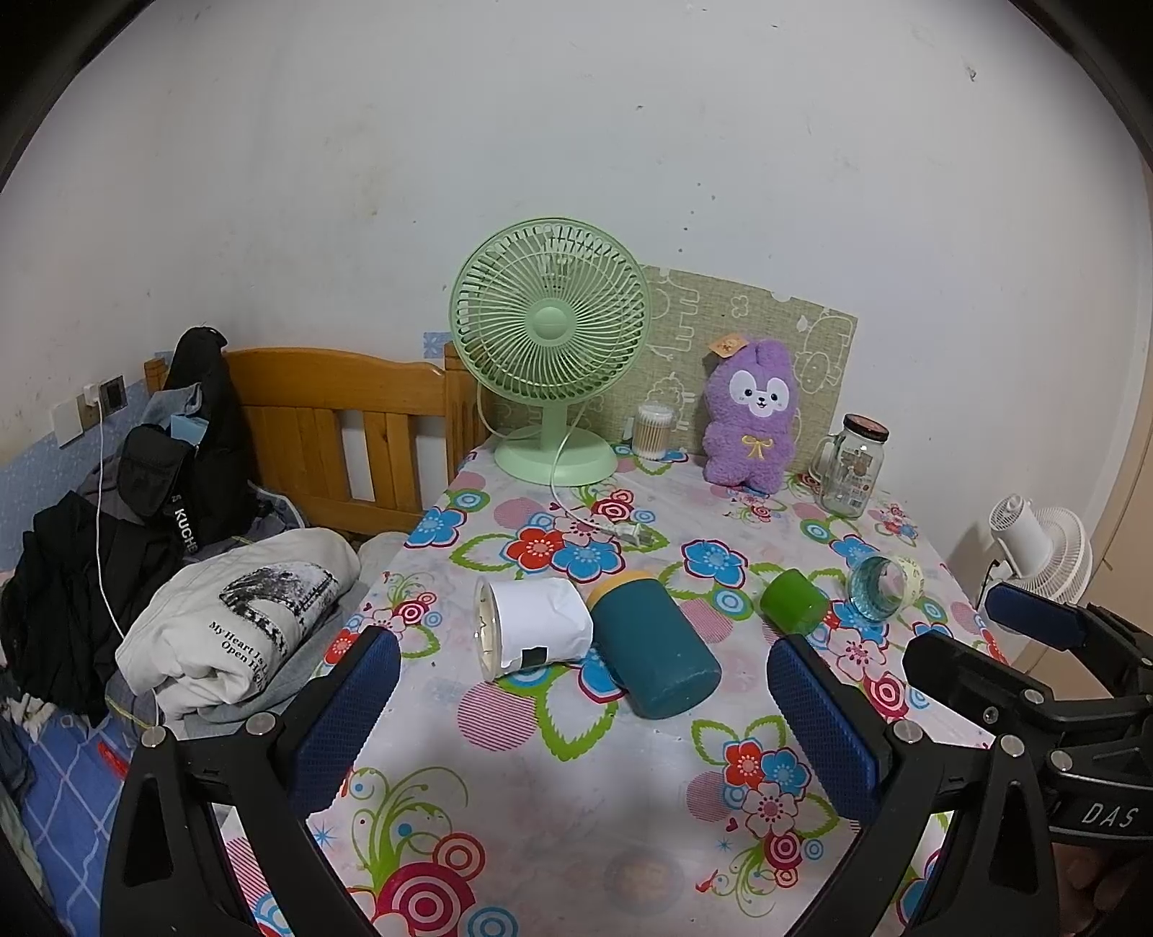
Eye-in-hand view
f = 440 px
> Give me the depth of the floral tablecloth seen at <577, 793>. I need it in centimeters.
Maybe 23.6 centimeters.
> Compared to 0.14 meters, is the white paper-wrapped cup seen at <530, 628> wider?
No
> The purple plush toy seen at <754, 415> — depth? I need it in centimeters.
The camera is 57.5 centimeters from the purple plush toy seen at <754, 415>.
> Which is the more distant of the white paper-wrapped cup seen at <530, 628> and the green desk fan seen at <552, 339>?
The green desk fan, by depth.
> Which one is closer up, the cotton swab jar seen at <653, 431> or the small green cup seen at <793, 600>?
The small green cup is nearer.
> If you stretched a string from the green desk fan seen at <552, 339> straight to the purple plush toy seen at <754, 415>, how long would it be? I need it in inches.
Just about 12.1 inches.
